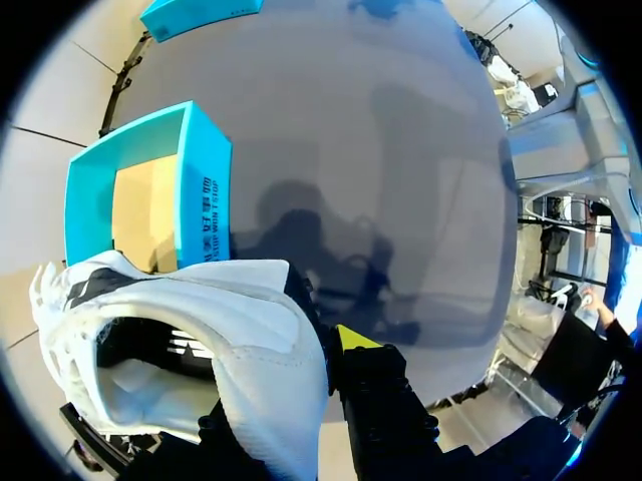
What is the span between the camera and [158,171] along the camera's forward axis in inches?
11.13

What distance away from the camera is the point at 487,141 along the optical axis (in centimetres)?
33.0

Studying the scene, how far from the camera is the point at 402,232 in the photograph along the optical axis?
1.097ft

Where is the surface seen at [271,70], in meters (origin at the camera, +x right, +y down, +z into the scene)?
(-0.089, -0.324, 0.286)

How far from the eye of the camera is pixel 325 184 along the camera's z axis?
317 mm

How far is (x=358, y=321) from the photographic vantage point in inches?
13.56

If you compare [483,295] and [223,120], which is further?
[483,295]

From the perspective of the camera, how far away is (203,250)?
0.223 metres

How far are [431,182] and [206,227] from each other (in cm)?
36.3

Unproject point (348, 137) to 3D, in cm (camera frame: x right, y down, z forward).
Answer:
(4.7, -17.5, 31.1)

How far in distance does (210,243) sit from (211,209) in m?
0.042

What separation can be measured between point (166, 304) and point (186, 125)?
19.0 cm

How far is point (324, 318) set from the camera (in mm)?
339

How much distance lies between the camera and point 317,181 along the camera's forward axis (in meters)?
0.315

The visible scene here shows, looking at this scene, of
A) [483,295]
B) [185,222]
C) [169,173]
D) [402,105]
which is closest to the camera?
[185,222]

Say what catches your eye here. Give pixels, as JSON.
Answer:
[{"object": "shoe", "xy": [241, 341]}]

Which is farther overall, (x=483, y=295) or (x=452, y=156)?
(x=483, y=295)

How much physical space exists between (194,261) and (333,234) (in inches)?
8.01
